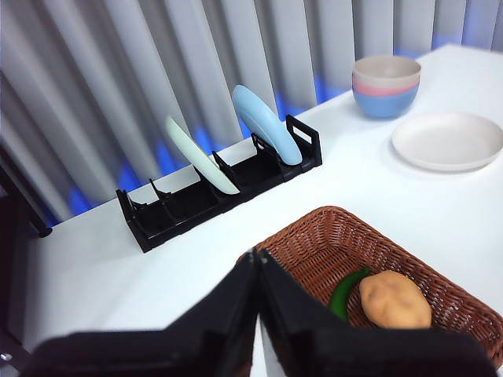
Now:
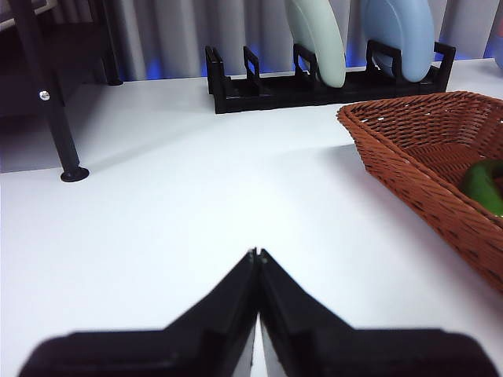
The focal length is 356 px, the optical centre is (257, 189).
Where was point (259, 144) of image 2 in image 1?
[185, 285]
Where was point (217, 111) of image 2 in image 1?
[143, 250]
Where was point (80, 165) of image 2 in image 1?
hidden
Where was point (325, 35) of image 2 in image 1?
[210, 171]
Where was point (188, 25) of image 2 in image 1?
[93, 160]
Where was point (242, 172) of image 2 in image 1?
hidden
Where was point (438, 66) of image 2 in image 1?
[311, 142]
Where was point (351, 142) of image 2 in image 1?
hidden
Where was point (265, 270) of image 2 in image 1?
on the gripper
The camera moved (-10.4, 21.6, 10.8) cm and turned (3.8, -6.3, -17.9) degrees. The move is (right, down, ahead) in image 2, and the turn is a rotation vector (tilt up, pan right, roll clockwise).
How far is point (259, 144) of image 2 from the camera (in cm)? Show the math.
In image 1: (185, 285)
Lens distortion: small
Corrected for the turn = (185, 285) rotated by (-3.8, 6.3, 17.9) degrees = (194, 287)
Parallax in y = 287 - 144 = 143 px
Pixels from centre = 287 - 189 = 98 px
Depth = (focal length × move down - pixels from centre × move ahead) / parallax = (356 × 21.6 - 98 × 10.8) / 143 = (7689.6 - 1058.4) / 143 = 6631.2 / 143 = 46.4 cm
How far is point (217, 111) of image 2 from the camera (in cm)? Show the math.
In image 1: (143, 250)
Lens distortion: small
Corrected for the turn = (143, 250) rotated by (-3.8, 6.3, 17.9) degrees = (167, 241)
Parallax in y = 241 - 111 = 130 px
Pixels from centre = 241 - 189 = 52 px
Depth = (focal length × move down - pixels from centre × move ahead) / parallax = (356 × 21.6 - 52 × 10.8) / 130 = (7689.6 - 561.6) / 130 = 7128 / 130 = 54.8 cm
